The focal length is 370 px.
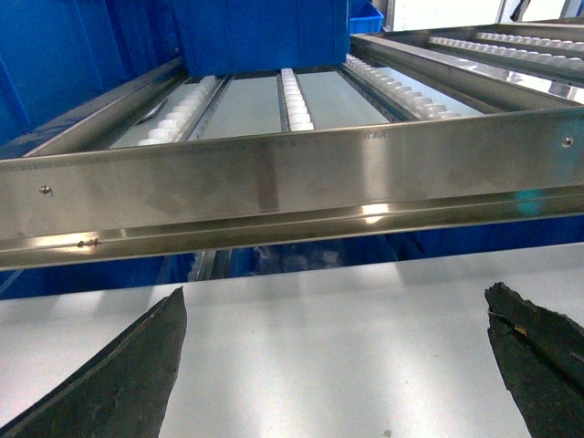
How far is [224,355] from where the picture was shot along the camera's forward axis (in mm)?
328

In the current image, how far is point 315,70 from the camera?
2.471 feet

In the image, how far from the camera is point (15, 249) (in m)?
0.31

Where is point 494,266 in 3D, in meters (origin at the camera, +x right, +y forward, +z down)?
(0.206, 0.391, 0.042)

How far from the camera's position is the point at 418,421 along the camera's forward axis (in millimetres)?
275

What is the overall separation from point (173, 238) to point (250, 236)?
65 millimetres

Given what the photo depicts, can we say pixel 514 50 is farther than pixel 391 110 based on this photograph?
Yes

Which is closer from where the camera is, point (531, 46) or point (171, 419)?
point (171, 419)

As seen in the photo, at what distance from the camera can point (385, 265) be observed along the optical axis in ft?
1.32

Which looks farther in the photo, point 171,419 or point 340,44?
point 340,44

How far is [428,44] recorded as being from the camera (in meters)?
1.08

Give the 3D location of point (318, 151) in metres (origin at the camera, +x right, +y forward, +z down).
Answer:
(0.013, 0.274, -0.056)

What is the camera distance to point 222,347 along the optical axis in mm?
335

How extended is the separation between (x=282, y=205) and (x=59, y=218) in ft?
0.57

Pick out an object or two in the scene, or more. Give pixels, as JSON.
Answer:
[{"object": "tub", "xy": [260, 37]}]

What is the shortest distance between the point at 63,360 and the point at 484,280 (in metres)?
0.41

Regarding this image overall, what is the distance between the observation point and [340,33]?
0.71m

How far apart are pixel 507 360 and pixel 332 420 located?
0.726 feet
